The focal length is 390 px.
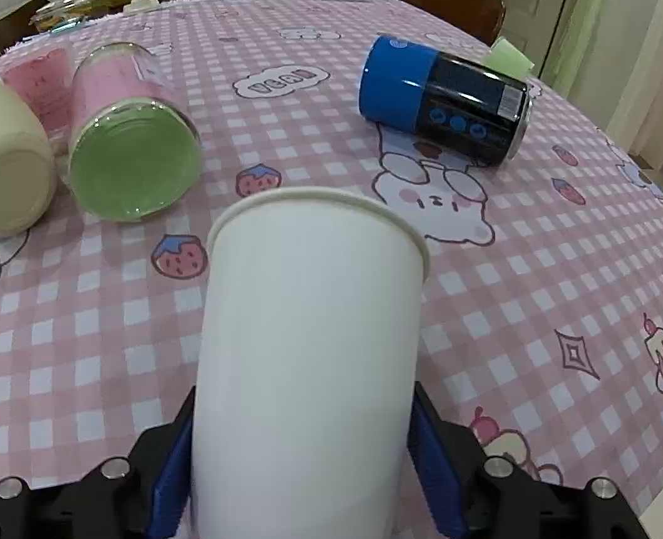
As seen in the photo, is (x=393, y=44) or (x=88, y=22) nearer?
(x=393, y=44)

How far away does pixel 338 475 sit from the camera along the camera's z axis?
0.076 metres

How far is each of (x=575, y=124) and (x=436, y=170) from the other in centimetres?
26.5

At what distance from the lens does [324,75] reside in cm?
32.8

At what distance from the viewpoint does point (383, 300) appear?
0.093 meters

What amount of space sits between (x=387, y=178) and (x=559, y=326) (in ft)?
0.428

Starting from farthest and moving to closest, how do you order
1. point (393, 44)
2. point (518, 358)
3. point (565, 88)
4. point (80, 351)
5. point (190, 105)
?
point (565, 88), point (190, 105), point (393, 44), point (518, 358), point (80, 351)

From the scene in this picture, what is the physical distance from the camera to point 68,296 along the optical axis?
0.491ft

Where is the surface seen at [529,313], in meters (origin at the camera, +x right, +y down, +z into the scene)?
(0.099, 0.021, 0.174)

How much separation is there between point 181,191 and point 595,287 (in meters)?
0.241

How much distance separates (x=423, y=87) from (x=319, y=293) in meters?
0.191

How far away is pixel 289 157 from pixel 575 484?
0.233 metres

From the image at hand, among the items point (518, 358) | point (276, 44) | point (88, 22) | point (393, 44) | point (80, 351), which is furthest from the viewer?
point (88, 22)

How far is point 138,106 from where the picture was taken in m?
0.142

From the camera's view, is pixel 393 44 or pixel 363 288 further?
pixel 393 44

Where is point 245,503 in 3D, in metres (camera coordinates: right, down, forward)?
(-0.018, 0.051, 0.072)

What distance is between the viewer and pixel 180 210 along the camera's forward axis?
193 mm

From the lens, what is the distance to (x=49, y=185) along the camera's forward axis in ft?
0.544

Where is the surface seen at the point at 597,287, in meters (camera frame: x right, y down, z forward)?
(0.163, 0.008, 0.194)

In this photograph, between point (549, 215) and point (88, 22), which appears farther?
point (88, 22)

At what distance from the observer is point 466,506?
0.064 m

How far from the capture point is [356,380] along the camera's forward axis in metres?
0.084
